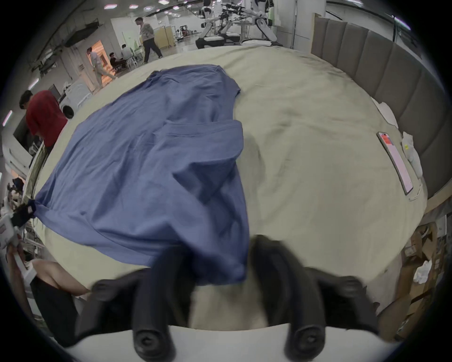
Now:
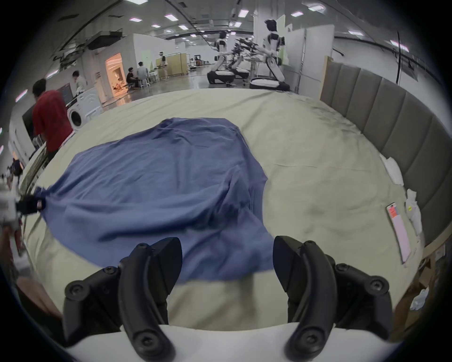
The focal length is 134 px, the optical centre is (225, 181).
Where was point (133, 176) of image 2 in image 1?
[129, 113]
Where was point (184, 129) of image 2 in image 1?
[172, 74]
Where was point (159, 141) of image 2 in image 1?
[151, 87]
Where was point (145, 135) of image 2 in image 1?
[138, 89]
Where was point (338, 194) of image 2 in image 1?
[319, 106]
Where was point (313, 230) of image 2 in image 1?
[292, 124]
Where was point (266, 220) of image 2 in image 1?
[244, 115]
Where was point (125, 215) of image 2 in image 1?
[121, 138]
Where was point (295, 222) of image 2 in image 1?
[273, 117]
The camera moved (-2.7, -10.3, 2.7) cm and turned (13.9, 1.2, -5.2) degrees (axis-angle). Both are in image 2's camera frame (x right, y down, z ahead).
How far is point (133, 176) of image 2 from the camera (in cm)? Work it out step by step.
Same point in image 1: (129, 113)
Lens distortion: too large to triangulate
Depth ≈ 22.9 cm
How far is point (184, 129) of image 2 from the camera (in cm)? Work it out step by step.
Same point in image 1: (172, 74)
Lens distortion: too large to triangulate
Depth ≈ 31.3 cm
